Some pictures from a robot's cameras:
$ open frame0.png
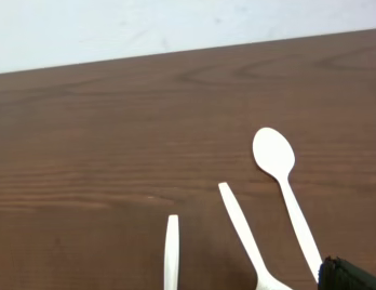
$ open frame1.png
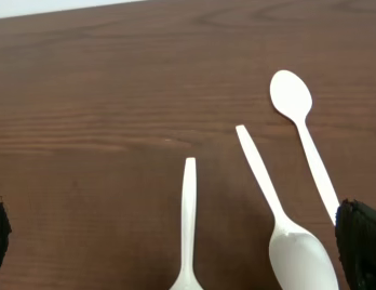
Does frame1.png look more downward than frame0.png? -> yes
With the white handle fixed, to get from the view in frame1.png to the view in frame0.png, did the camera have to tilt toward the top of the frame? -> yes
